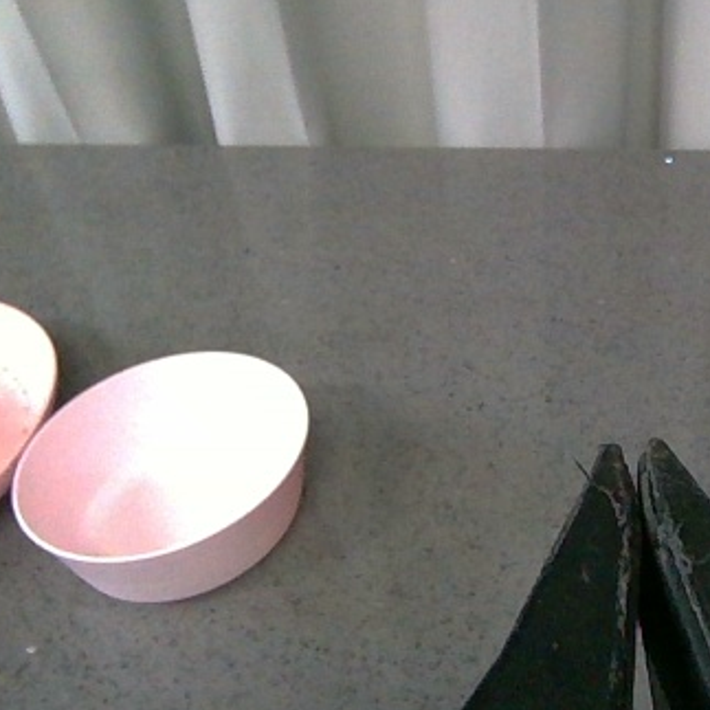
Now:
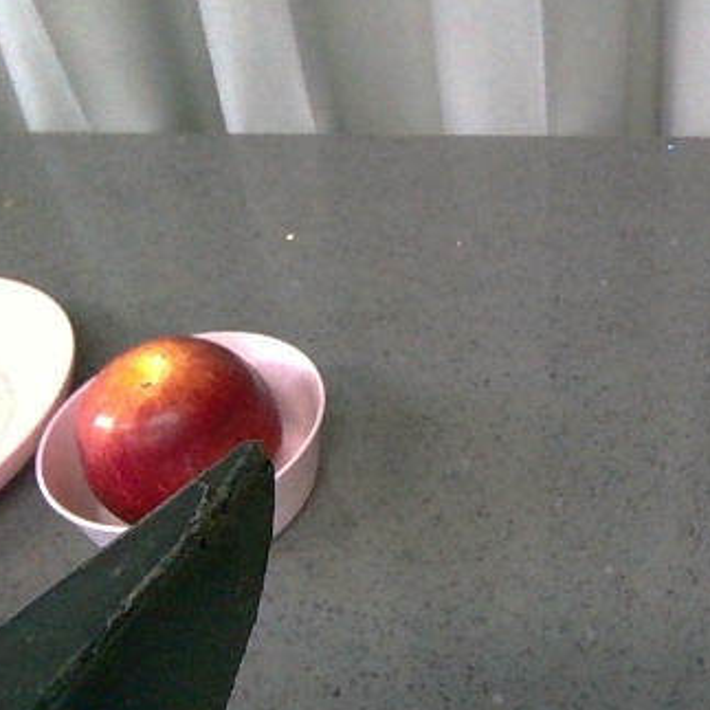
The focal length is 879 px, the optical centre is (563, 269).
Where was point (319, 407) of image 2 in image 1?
[303, 434]
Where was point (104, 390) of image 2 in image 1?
[83, 415]
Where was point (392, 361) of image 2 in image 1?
[383, 384]
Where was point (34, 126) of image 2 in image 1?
[22, 138]
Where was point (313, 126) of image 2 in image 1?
[305, 138]
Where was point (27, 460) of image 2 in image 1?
[5, 490]
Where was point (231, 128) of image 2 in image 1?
[222, 140]
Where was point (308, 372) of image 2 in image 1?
[293, 397]
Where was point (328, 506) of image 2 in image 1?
[316, 538]
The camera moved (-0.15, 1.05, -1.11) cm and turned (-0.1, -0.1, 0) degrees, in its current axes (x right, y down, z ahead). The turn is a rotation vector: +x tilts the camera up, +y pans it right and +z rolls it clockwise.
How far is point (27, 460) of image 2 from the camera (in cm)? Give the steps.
Same point in image 1: (5, 490)
Lens distortion: too large to triangulate
Depth by eye ≈ 40.1 cm
